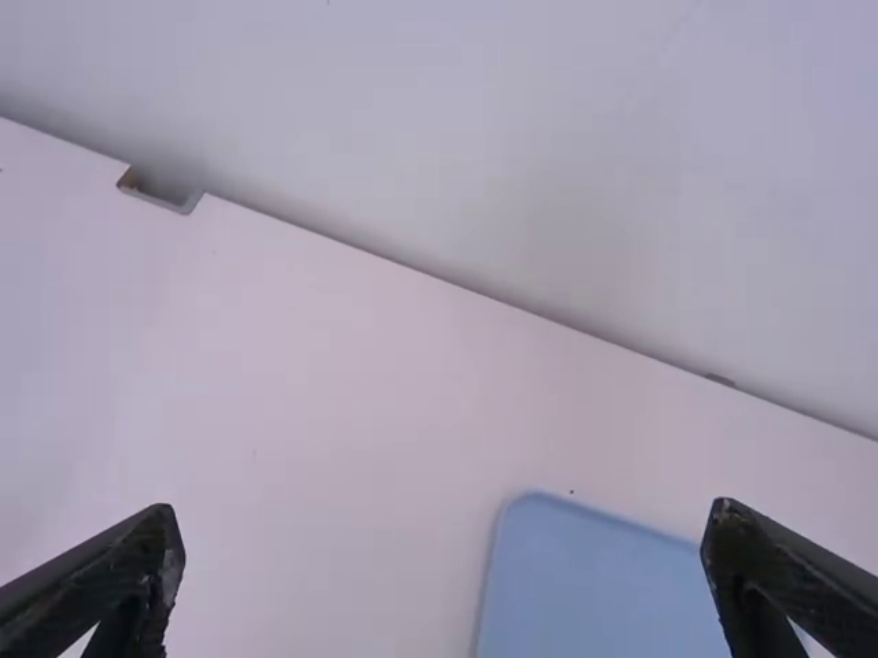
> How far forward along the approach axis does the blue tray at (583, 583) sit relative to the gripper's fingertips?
8.3 inches.
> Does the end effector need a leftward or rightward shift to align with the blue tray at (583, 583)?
Right.
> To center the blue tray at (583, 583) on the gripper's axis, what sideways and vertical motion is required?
4.2 inches right, 10.6 inches down.
